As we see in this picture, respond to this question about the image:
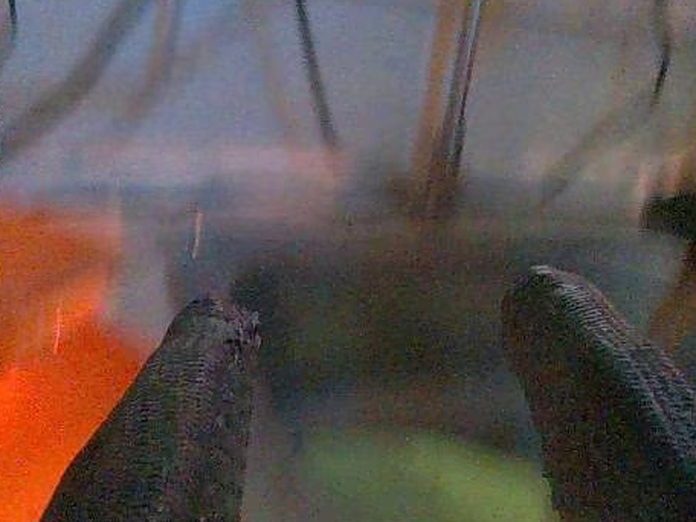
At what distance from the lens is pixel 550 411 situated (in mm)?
87

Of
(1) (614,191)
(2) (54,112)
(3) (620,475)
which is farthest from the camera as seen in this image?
(1) (614,191)

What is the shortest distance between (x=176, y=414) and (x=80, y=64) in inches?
18.11

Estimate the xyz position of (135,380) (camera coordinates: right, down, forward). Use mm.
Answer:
(-27, 15, 77)

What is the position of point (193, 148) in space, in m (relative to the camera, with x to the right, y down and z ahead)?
(-0.133, -0.096, 0.530)

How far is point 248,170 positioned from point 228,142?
3.1 centimetres

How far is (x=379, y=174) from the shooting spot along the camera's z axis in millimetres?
594

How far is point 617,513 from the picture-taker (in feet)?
0.22

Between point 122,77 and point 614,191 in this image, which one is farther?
point 614,191

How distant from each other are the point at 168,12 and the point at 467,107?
0.981ft

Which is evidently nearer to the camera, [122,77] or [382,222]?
[122,77]

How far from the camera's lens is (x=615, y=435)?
71mm

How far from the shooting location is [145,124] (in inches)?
19.88

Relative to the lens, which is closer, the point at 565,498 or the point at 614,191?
the point at 565,498

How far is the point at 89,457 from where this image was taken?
0.07 meters

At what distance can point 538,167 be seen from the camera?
0.67m

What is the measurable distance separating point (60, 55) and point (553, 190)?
1.652 feet

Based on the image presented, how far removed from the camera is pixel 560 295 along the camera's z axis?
0.308ft

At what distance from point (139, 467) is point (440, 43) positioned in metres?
0.56

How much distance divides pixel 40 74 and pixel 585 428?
482 mm

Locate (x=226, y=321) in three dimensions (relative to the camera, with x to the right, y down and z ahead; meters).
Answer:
(-0.018, 0.009, 0.092)

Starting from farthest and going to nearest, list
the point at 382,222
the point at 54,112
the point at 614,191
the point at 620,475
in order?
the point at 614,191 → the point at 382,222 → the point at 54,112 → the point at 620,475

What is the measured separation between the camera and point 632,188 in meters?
0.72
